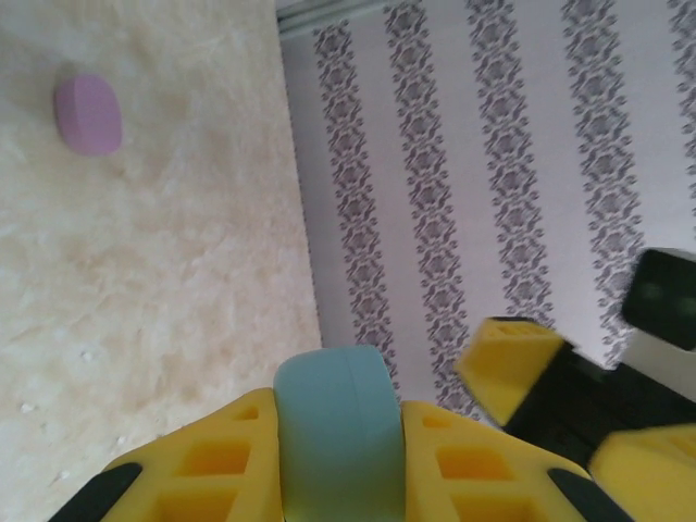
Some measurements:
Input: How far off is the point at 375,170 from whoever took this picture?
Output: ~29.8 in
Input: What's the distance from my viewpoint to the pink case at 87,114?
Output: ~12.1 in
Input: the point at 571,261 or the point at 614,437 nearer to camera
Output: The point at 614,437
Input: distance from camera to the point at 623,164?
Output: ~25.0 in
